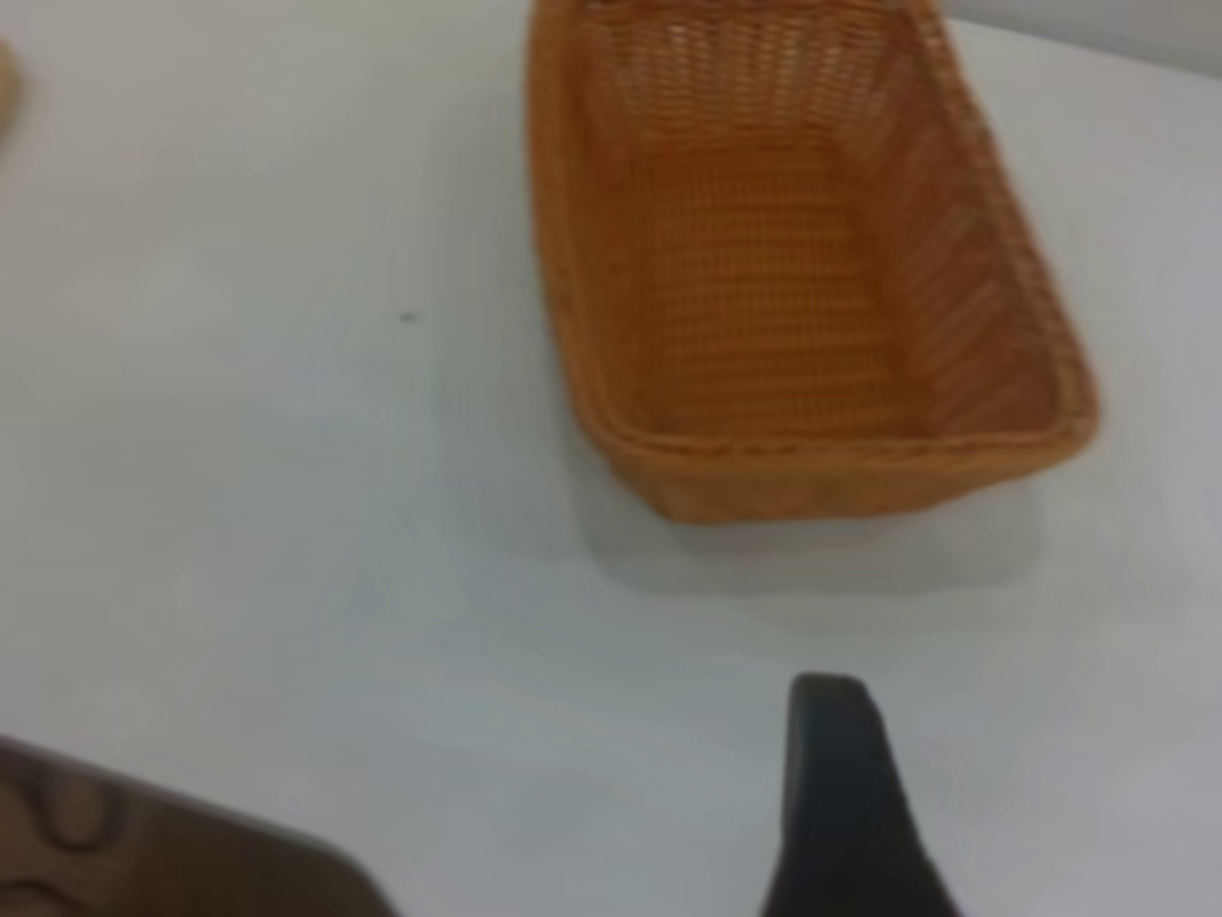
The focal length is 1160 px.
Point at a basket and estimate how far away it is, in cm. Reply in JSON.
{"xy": [802, 258], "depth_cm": 57.6}
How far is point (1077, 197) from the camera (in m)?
0.609
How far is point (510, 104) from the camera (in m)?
0.635
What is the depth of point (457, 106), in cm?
63.2
